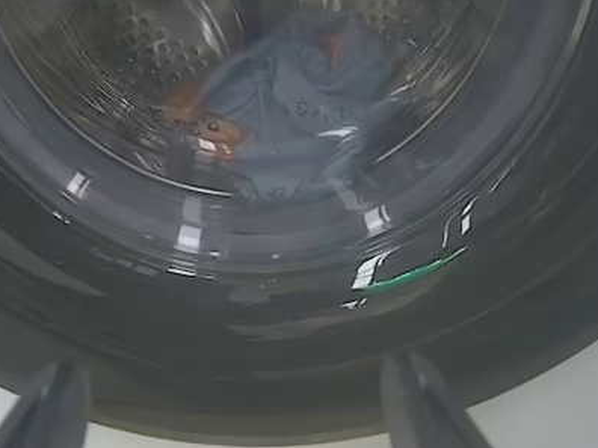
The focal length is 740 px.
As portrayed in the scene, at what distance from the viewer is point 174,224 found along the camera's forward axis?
404 mm

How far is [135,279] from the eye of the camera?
37.7cm

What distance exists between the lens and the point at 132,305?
0.373 m

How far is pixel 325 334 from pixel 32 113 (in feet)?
0.609

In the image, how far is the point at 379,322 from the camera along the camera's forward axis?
0.368 metres

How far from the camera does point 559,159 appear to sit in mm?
337

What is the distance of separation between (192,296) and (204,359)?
3.3 centimetres

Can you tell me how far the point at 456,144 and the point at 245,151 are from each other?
12.3 cm

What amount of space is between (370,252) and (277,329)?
0.209 ft

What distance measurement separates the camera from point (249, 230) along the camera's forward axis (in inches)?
16.19

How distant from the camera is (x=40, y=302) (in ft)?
1.187

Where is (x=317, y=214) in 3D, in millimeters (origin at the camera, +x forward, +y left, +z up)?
(418, -11, 4)

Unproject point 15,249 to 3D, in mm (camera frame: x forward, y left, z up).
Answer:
(356, 139, -14)

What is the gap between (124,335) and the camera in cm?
37.3
